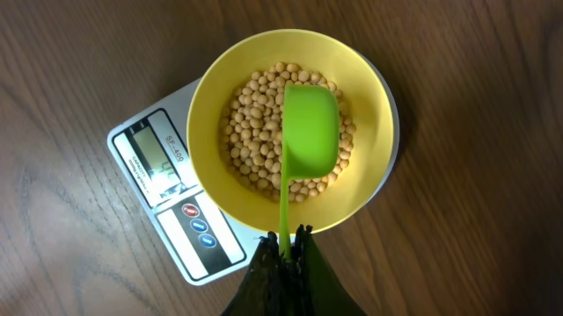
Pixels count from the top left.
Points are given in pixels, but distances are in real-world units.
Could you work out the distance between the spot at 515,225 and the spot at 289,21?
Somewhere around 26.7 cm.
Estimate depth: the spot at 559,97.
Around 24.1 cm.
Which has the lower depth value, the spot at 298,272 or the spot at 289,21?
Should be the spot at 298,272.
What's the camera's distance to the spot at 420,276?
It's about 25.7 cm away.
